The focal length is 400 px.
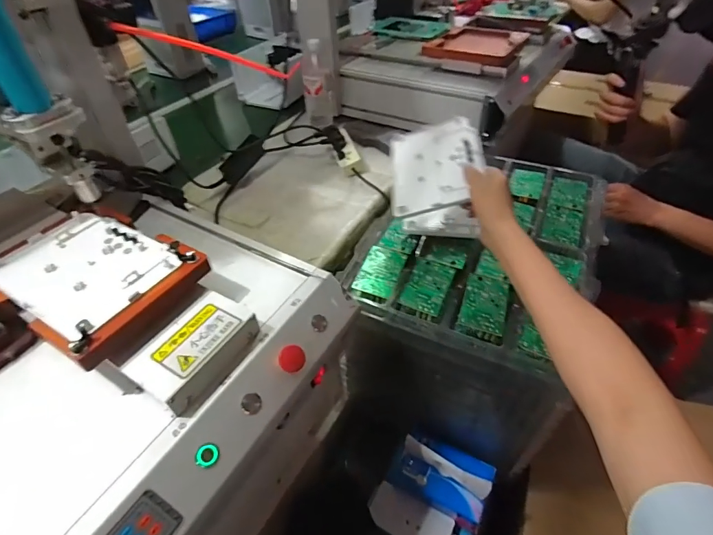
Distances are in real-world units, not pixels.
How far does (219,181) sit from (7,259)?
48.5 cm

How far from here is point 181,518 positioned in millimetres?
347

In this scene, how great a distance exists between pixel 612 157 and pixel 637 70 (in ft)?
0.959

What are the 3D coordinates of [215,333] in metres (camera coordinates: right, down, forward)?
(-0.146, 0.068, 0.412)

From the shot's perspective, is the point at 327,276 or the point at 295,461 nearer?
the point at 327,276

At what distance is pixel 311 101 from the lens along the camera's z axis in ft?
3.362

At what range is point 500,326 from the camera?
0.551m

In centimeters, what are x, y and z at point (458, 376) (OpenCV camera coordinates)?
(15.8, 16.8, 61.2)

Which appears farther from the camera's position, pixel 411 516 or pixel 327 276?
pixel 411 516

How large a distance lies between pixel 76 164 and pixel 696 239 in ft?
3.631

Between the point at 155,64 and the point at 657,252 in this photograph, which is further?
the point at 155,64

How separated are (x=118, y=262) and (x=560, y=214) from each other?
687mm

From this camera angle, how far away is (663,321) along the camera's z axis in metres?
1.008

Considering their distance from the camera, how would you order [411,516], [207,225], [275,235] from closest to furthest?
[207,225]
[411,516]
[275,235]

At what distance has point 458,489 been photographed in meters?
0.647

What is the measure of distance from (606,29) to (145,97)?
1922mm

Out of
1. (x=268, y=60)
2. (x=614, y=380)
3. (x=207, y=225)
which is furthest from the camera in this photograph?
(x=268, y=60)

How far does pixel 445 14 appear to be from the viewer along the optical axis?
1.081 meters

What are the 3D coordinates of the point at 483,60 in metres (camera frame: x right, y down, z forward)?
(0.293, -0.476, 0.915)

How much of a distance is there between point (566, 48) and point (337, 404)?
3.809 feet

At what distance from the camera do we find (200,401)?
0.392m

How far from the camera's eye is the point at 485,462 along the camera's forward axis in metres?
0.686

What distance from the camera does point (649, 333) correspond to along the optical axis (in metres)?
1.039
